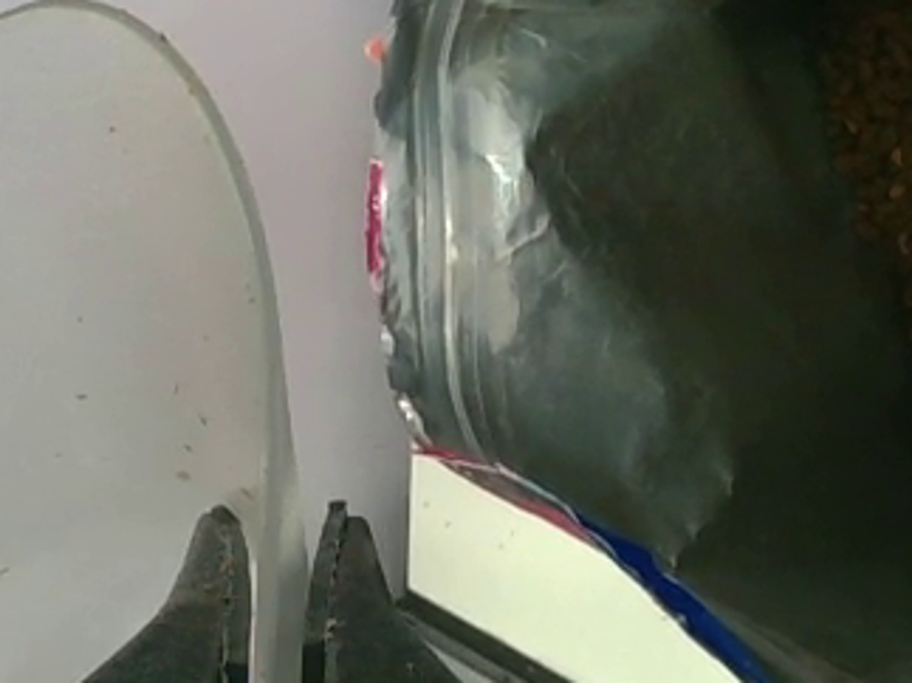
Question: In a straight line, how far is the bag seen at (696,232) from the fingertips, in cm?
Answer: 17.8 centimeters

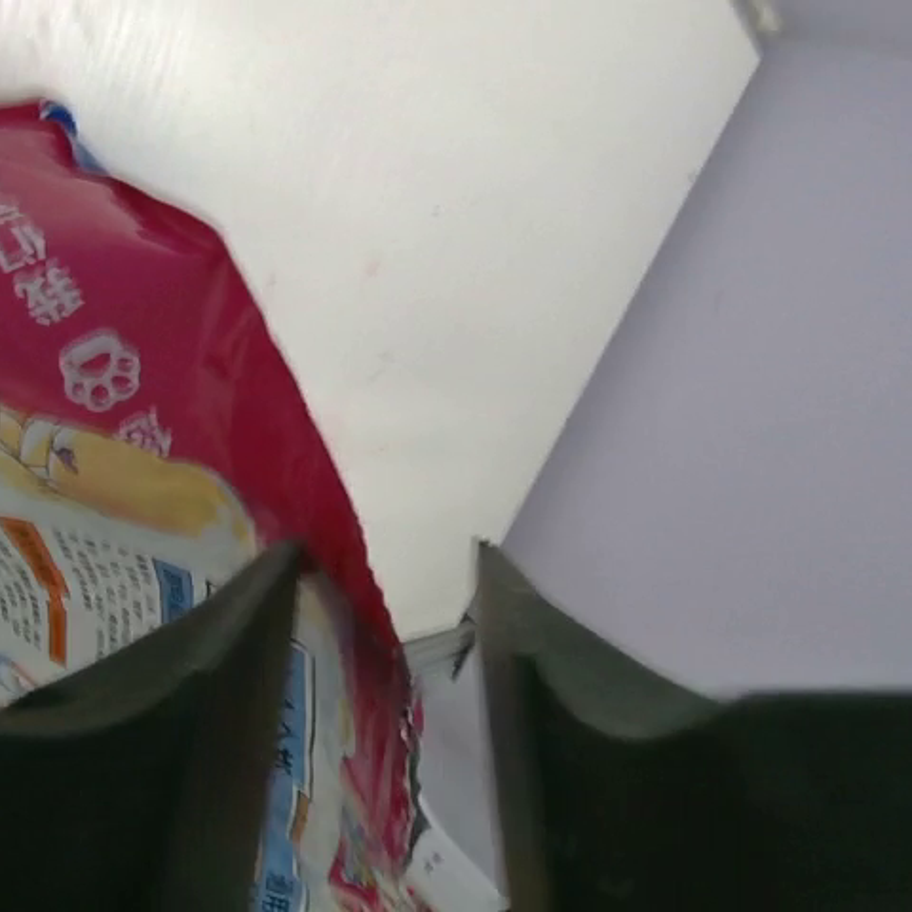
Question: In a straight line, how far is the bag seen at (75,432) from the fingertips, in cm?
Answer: 7.9 centimeters

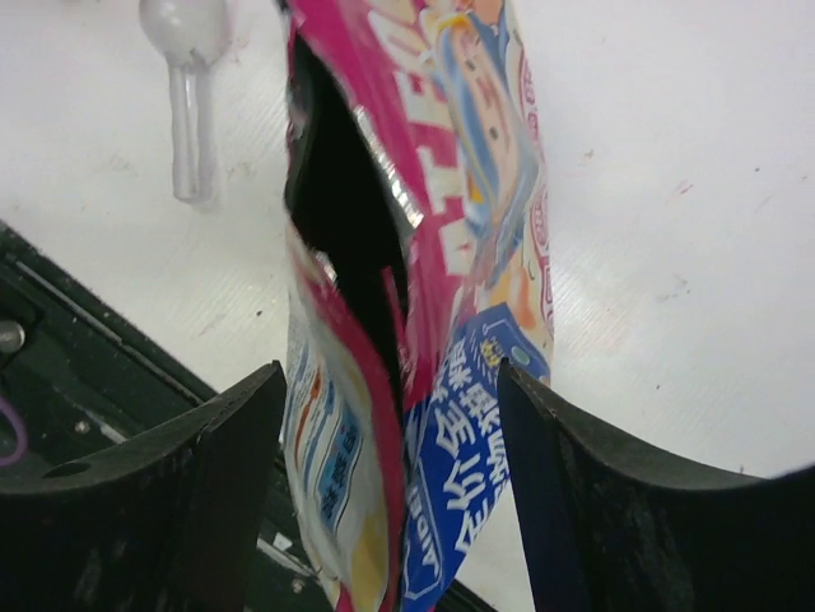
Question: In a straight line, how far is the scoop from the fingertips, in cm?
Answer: 37.4 centimeters

